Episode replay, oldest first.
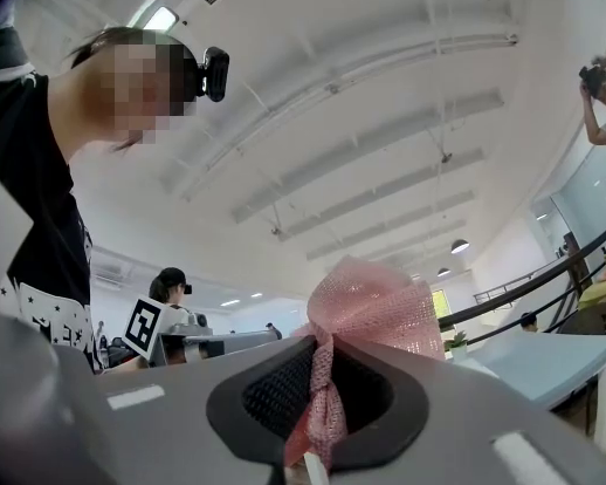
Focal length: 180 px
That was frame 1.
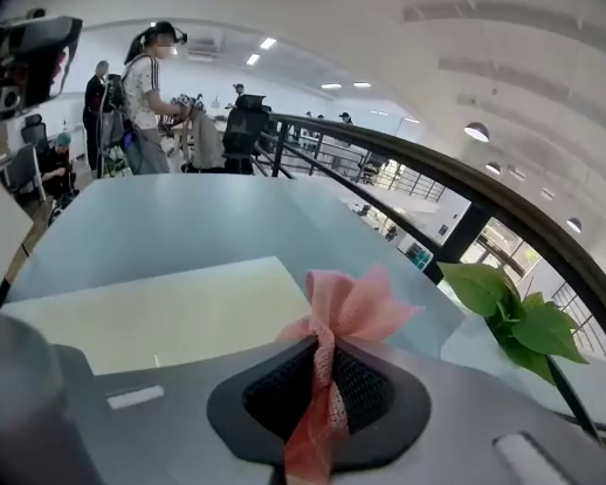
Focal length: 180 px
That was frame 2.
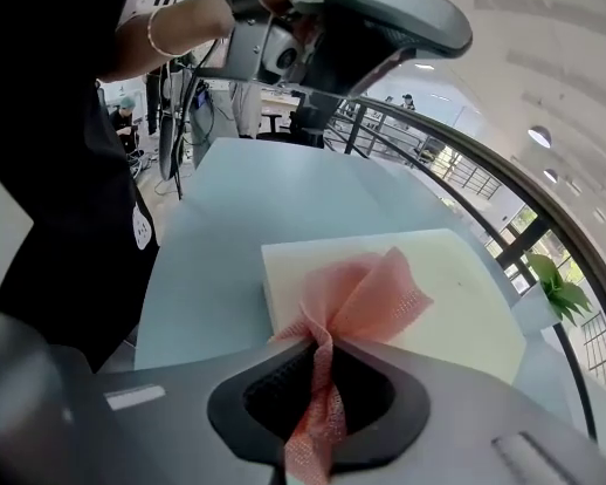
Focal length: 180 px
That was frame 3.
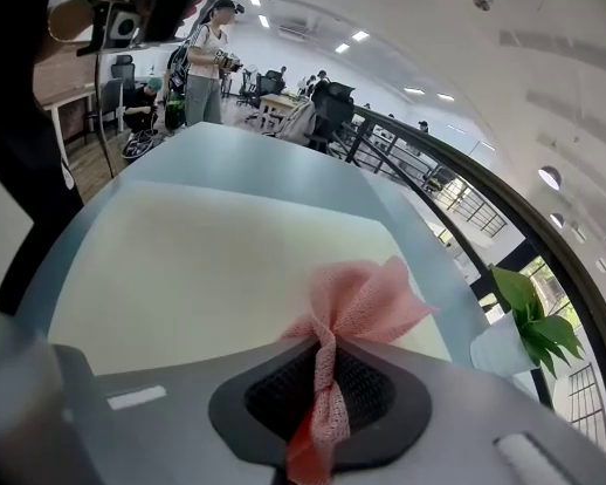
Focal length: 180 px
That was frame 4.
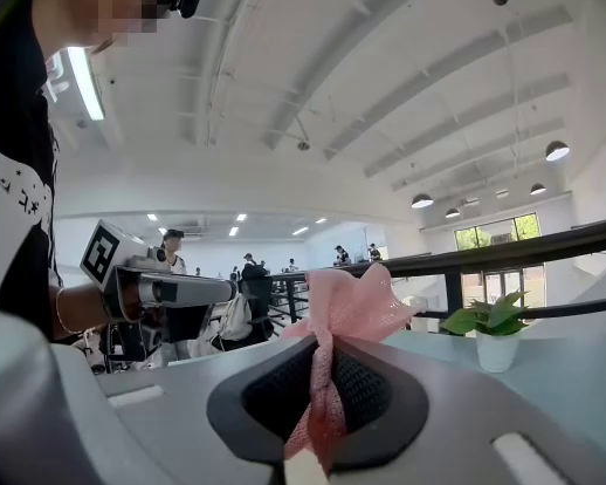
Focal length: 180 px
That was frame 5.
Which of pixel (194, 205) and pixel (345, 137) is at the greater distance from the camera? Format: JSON {"value": "pixel (345, 137)"}
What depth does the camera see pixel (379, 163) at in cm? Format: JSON {"value_cm": 422}
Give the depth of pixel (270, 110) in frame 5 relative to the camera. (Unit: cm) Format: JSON {"value_cm": 247}
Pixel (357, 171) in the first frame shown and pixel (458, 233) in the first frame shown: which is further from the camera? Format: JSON {"value": "pixel (458, 233) in the first frame shown"}
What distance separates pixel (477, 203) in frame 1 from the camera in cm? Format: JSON {"value_cm": 366}
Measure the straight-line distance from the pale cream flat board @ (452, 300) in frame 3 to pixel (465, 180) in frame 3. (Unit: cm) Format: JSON {"value_cm": 607}
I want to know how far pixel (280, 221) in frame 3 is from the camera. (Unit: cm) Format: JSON {"value_cm": 29}
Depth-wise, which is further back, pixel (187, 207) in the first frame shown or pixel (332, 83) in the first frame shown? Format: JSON {"value": "pixel (187, 207) in the first frame shown"}
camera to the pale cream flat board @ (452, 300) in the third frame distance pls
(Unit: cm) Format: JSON {"value_cm": 16}
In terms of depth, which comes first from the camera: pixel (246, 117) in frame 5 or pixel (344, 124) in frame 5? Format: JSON {"value": "pixel (246, 117) in frame 5"}
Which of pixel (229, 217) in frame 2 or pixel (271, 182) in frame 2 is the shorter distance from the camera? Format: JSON {"value": "pixel (229, 217) in frame 2"}
